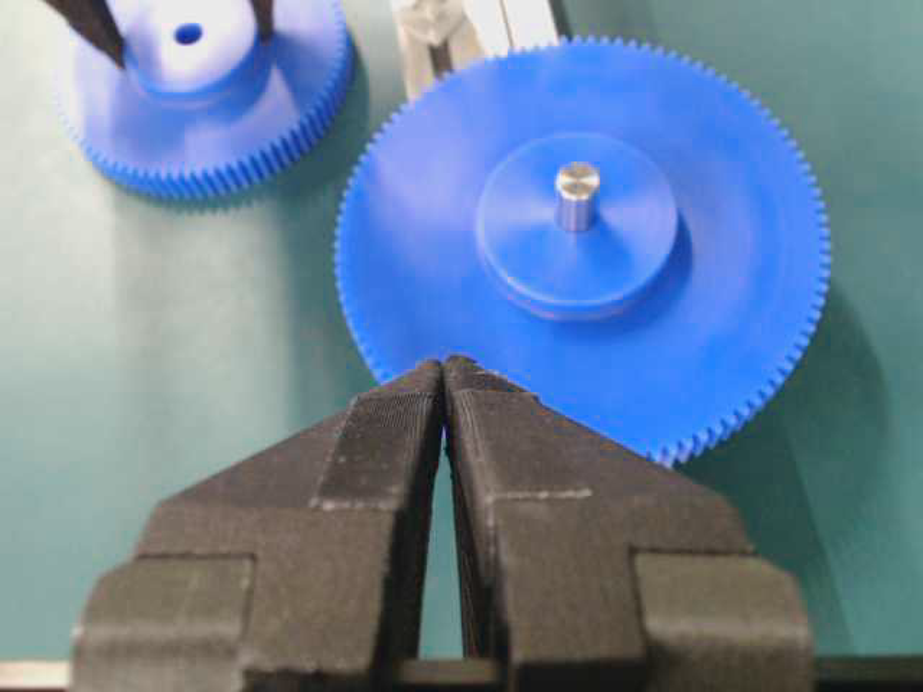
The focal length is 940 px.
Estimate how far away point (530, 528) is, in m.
0.081
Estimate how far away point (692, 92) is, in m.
0.304
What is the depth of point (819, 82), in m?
0.363
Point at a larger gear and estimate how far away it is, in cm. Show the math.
Position in the image: (658, 323)
Endpoints: (356, 166), (822, 303)
Size in the image = sqrt((822 - 356)^2 + (303 - 166)^2) = 486 px
Actual size: about 14.9 cm
Depth = focal length * actual size / size in the image = 940 * 14.9 / 486 = 28.8 cm
